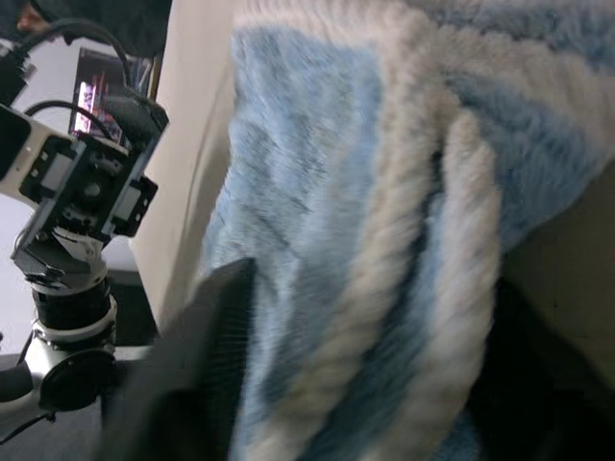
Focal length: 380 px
depth of the surface at (286, 410) - 7.7 centimetres
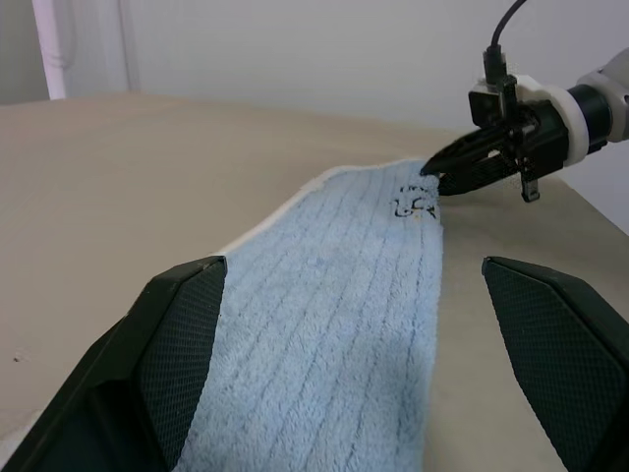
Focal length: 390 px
depth of the surface at (611, 278) - 24.1 centimetres
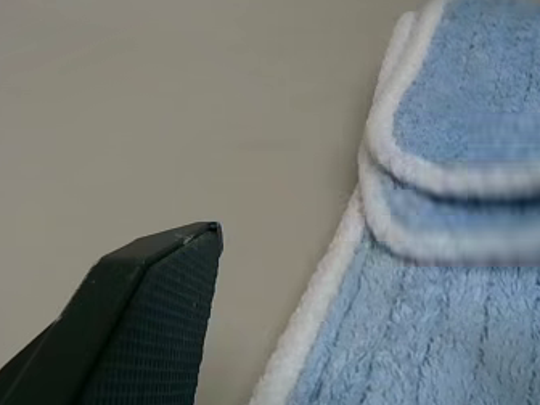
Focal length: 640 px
depth of the surface at (494, 272) - 15.8 centimetres
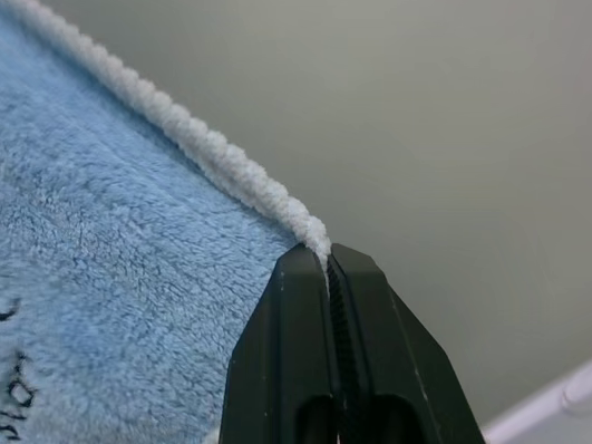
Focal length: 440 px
depth of the surface at (148, 258) - 10.4 centimetres
